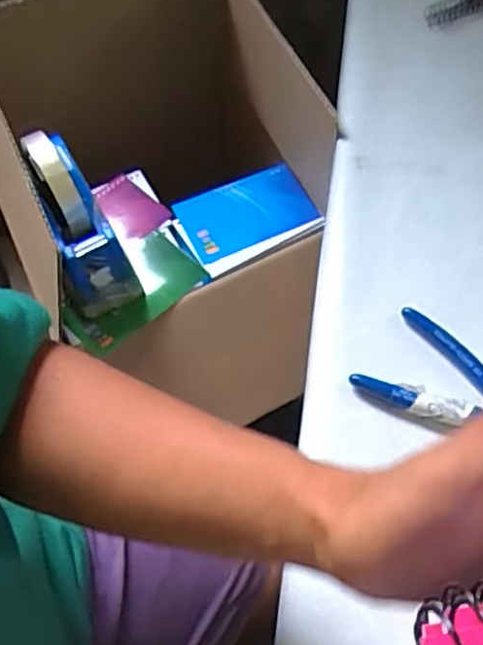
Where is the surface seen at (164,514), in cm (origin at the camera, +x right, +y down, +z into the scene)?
(-3.2, 7.9, 27.5)

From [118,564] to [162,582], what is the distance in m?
0.04

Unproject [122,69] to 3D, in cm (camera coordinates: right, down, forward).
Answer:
(-13.0, -27.8, 70.5)

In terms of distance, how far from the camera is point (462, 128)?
0.54 metres

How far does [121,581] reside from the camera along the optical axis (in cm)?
49.9

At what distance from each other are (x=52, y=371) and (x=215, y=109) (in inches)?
19.20

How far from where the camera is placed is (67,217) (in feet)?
1.84

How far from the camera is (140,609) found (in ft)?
1.65

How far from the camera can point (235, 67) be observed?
65.1 cm

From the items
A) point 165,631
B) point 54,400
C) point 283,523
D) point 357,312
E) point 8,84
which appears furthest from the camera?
point 8,84

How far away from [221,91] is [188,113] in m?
0.06

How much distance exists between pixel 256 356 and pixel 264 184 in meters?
0.18

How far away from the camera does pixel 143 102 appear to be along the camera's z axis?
740 millimetres

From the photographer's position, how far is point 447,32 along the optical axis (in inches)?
23.77

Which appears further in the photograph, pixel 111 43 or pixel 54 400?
pixel 111 43

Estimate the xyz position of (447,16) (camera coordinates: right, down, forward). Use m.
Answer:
(0.197, -0.292, 0.603)

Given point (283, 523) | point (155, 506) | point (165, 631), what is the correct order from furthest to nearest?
point (165, 631) > point (155, 506) > point (283, 523)

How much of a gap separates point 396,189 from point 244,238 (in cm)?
17.0

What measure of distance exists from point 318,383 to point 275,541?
0.18m

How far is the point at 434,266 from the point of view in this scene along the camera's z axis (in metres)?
0.46

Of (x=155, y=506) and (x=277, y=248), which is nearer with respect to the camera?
(x=155, y=506)

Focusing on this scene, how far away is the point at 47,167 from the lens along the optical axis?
1.765 ft
